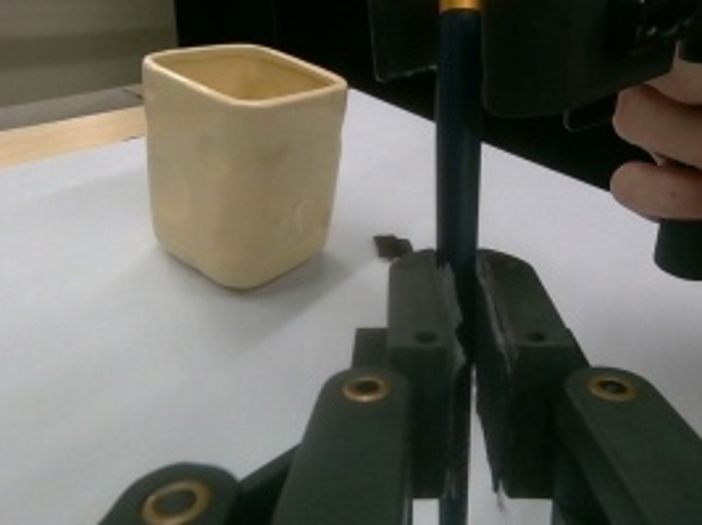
Query: Who is nearer to the camera, the spot at 82,124 or the spot at 159,158?
Result: The spot at 159,158
Query: Work out how far the spot at 456,45 is from the camera's viewpoint.
Result: Roughly 9 cm
Query: I'd like the distance from the camera to the spot at 337,353.
Result: Roughly 29 cm
Query: depth of the spot at 416,269
Result: Roughly 9 cm
Query: How far is the spot at 677,234 from where the picture was taken?
Result: Roughly 18 cm
Query: Compute the depth of the spot at 240,379 in camera coordinates.
Result: Roughly 27 cm
